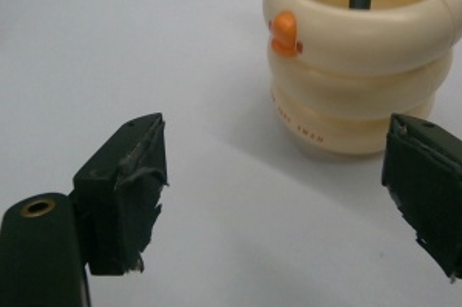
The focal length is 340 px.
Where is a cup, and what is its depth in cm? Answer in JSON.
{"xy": [368, 53], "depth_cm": 14.3}
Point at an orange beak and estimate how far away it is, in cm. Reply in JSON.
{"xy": [285, 33], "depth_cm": 15.6}
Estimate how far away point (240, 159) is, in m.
0.221
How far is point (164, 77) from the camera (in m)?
0.284
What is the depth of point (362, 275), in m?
0.168
